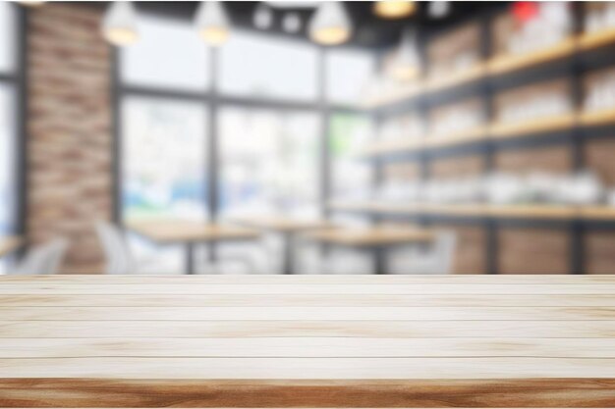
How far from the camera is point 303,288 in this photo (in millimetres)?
1104

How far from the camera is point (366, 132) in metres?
6.31

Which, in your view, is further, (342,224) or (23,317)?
(342,224)

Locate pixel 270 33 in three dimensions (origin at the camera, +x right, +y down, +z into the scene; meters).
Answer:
(-0.50, -2.33, 6.36)

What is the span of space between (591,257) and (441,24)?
3.07m

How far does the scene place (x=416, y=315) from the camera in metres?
0.87

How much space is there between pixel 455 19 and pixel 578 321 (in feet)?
16.3

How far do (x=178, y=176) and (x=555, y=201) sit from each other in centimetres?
424

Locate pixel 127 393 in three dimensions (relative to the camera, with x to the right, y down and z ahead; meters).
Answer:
(-0.23, 0.24, 0.60)

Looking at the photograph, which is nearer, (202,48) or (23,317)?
(23,317)

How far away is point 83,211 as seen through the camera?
5.22 meters

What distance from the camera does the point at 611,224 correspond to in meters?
3.49

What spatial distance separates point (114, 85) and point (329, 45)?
118 inches

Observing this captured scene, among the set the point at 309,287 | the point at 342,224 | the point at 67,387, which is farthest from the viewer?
the point at 342,224

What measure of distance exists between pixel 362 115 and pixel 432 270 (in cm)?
366

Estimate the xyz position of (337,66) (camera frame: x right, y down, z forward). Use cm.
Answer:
(43, -201, 674)

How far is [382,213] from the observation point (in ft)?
20.1

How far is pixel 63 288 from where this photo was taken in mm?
1090

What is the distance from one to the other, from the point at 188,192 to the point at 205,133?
785 mm

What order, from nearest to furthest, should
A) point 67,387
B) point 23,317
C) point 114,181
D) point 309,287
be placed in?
1. point 67,387
2. point 23,317
3. point 309,287
4. point 114,181

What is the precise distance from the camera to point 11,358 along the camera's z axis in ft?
2.16

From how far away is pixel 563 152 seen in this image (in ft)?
13.1
